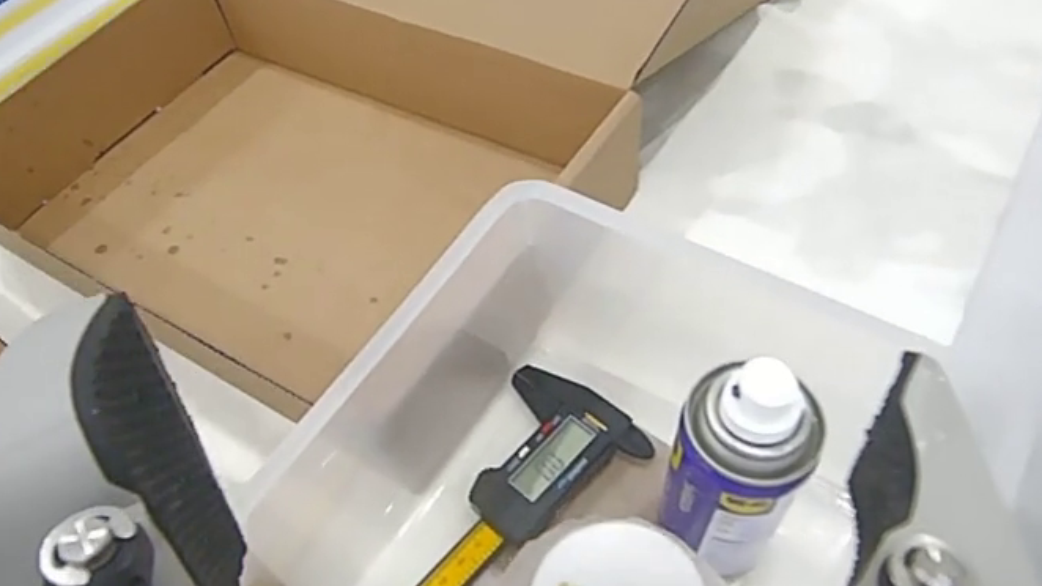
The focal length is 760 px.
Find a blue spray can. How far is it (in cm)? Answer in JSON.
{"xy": [742, 468], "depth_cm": 22.1}
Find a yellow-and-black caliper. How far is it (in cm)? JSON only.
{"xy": [534, 481], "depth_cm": 31.0}
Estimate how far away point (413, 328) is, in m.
0.264
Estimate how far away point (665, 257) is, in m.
0.278
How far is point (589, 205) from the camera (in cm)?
29.0
